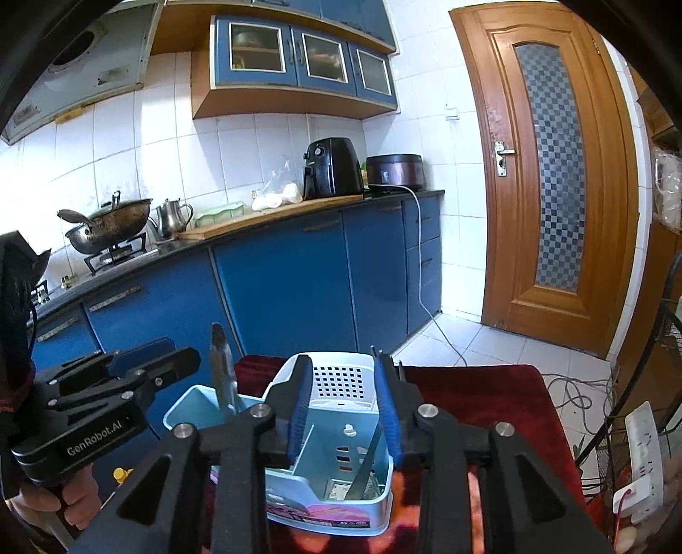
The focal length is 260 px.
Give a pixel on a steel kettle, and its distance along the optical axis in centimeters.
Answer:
(173, 217), 81.6 centimeters

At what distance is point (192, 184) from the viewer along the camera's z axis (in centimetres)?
92.7

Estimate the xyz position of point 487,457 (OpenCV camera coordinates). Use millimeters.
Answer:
(46, 51, 61)

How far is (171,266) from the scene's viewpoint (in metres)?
0.541

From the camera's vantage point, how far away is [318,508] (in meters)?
0.151

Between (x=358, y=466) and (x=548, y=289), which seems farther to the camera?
(x=548, y=289)

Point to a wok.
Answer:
(113, 226)

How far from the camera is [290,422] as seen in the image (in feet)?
0.251

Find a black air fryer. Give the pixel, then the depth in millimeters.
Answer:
(333, 168), 1024 millimeters

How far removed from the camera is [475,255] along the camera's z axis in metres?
1.337

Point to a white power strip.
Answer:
(642, 460)

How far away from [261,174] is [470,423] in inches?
50.29

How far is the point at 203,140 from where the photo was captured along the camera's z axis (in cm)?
89.6

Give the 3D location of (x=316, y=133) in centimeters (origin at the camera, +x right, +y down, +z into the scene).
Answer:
(-14.7, -93.0, 128.3)

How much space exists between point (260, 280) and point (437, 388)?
1.843 ft

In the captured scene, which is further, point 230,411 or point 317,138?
point 317,138

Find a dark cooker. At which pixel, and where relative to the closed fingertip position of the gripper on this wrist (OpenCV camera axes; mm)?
(397,171), offset (279, -672, 1077)

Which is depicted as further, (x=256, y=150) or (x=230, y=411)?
(x=256, y=150)

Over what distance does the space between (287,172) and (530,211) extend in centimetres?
116.0

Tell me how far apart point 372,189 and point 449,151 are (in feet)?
1.645

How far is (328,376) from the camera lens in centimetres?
34.5

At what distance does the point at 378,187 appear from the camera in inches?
50.51
